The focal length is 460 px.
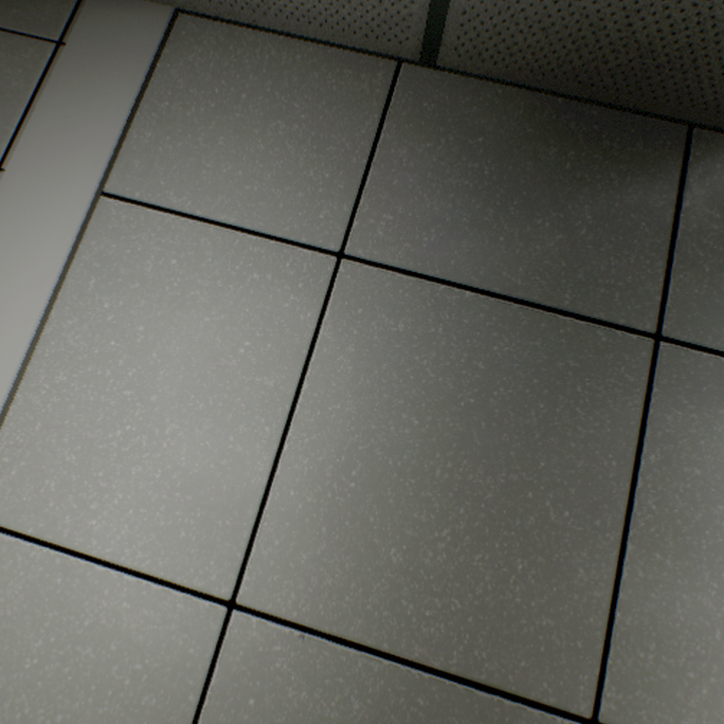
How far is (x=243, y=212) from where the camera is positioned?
1.40 m

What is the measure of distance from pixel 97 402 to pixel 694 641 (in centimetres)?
166

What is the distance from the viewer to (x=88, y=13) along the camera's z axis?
5.00ft

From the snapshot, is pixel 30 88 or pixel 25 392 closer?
pixel 25 392

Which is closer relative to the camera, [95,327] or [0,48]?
[95,327]

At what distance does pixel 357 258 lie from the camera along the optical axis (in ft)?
4.51

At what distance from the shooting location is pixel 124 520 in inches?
45.7

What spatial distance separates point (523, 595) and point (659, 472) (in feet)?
1.60

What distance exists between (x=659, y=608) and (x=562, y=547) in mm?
269

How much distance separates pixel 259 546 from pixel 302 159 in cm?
115

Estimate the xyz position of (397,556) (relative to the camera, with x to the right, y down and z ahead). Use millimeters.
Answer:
(90, 505, 1173)

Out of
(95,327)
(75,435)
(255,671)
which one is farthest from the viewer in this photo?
(95,327)

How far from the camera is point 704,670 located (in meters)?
1.14

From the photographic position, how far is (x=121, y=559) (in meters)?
1.14

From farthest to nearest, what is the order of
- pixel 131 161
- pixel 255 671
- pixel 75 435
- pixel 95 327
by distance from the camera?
pixel 131 161, pixel 95 327, pixel 75 435, pixel 255 671

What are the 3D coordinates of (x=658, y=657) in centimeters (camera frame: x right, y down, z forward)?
(72, 73, 114)

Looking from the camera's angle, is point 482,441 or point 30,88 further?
point 30,88

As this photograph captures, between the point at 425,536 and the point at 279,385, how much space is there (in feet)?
1.83

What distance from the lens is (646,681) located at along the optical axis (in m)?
1.13

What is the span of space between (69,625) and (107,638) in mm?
104

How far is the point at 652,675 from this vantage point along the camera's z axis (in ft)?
3.72

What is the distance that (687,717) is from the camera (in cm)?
111

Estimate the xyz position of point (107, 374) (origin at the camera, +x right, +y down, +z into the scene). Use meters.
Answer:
(-0.72, 0.04, 1.26)
